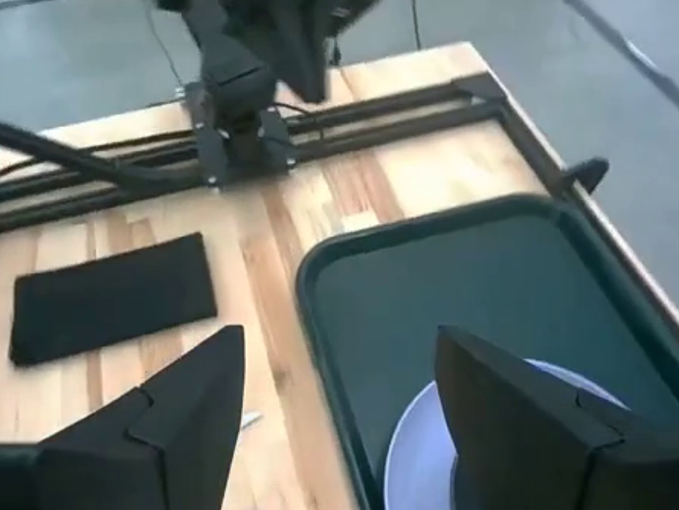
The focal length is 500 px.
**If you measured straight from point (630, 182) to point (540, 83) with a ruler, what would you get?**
Approx. 61.6 centimetres

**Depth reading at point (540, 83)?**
Approx. 228.5 centimetres

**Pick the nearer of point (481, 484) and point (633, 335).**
Point (481, 484)

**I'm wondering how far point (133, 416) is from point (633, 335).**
Approx. 60.7 centimetres

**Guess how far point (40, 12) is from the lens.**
Approx. 240.7 centimetres

